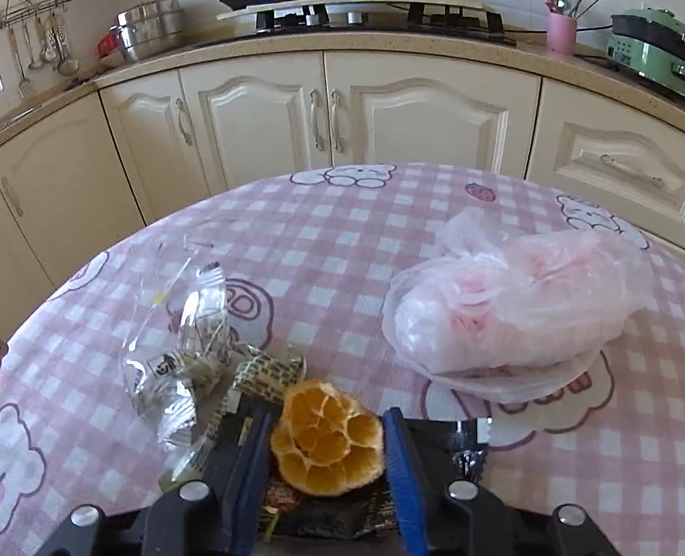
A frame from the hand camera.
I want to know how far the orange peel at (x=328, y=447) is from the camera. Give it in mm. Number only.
111
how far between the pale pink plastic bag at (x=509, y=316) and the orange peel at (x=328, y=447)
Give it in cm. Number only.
7.7
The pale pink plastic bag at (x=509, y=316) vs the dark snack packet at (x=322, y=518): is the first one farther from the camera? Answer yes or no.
yes
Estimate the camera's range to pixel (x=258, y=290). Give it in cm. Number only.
19.2
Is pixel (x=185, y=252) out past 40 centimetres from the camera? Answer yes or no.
no
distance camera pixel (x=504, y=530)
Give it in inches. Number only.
2.2
